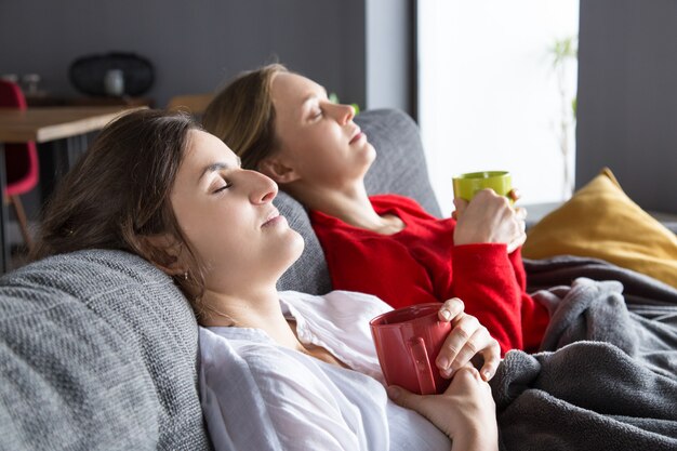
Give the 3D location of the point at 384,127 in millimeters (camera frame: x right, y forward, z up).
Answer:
(121, 2598, 259)

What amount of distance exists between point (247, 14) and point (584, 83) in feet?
9.97

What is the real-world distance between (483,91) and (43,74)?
290cm

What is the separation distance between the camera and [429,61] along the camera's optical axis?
4.89m

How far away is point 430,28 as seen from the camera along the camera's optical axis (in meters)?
4.84

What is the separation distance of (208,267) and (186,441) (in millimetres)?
281

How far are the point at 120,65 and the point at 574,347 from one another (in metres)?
4.84

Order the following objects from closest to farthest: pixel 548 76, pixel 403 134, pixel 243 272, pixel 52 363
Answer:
pixel 52 363 → pixel 243 272 → pixel 403 134 → pixel 548 76

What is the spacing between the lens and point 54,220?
119 centimetres

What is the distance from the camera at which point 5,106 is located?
4723 millimetres

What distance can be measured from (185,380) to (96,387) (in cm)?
18

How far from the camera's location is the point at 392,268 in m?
1.79

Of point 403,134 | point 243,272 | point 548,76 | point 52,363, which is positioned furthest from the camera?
point 548,76

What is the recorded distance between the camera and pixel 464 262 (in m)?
1.67

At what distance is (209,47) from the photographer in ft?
19.0

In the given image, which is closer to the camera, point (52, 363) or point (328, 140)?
point (52, 363)

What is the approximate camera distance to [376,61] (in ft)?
16.1

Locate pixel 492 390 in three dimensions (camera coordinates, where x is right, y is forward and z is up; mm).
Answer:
(212, 1357, -228)

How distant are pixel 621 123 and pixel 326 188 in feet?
4.37

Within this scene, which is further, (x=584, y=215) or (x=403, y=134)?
(x=403, y=134)

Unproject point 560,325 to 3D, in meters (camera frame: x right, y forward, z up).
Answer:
(0.39, 1.74, -0.17)

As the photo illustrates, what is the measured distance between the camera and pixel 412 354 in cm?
118

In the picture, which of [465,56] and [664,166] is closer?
[664,166]
